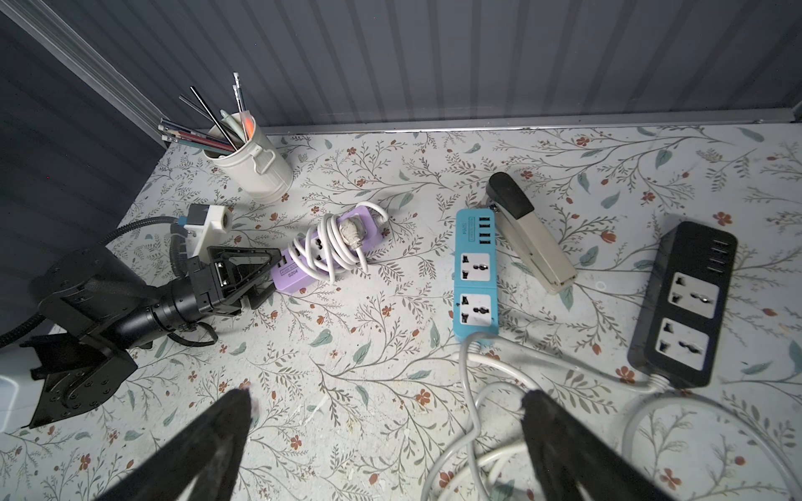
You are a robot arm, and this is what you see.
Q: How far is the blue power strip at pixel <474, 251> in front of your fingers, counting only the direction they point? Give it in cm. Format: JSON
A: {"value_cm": 24.8}
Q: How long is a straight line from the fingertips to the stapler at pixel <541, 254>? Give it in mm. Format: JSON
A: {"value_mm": 286}
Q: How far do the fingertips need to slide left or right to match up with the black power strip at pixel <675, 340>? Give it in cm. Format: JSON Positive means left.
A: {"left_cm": -26.9}
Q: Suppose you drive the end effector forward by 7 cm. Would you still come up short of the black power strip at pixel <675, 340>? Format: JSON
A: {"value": true}
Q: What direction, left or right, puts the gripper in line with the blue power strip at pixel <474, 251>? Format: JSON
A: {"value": "right"}
